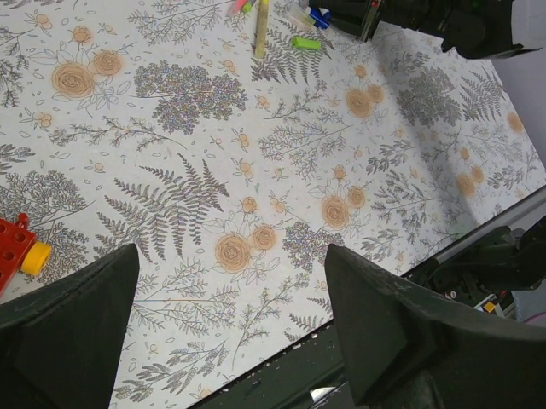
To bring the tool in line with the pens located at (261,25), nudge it right.
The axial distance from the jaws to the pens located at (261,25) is 0.40 m.
